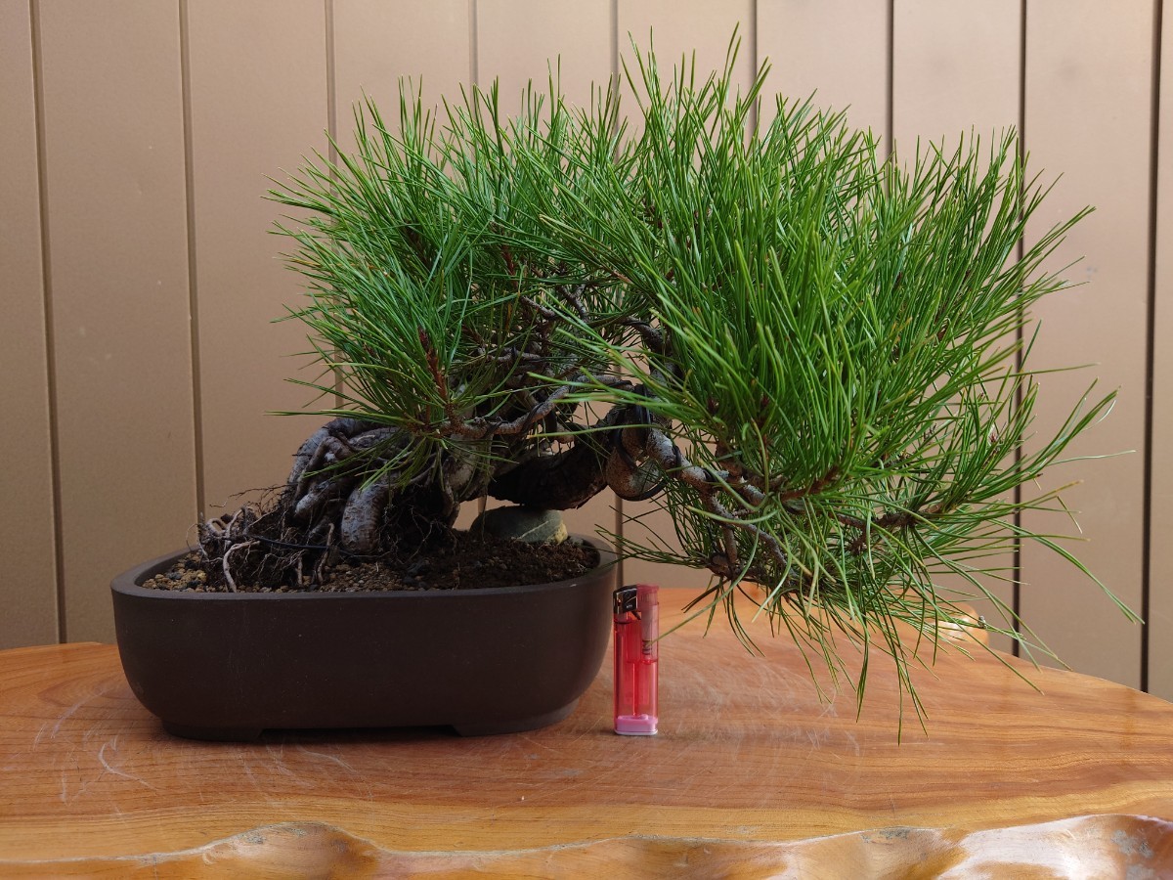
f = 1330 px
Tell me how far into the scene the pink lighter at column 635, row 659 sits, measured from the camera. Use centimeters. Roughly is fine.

Approximately 72 cm.

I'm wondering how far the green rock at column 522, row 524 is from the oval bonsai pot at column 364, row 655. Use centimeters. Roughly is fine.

Looks like 15 cm.

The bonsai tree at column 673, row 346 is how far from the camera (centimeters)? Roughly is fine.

About 62 cm.

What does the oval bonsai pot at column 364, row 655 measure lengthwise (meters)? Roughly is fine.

Roughly 0.25 m.

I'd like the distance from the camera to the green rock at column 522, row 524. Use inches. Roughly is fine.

Roughly 32 in from the viewpoint.

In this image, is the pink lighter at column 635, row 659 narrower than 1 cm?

Nope

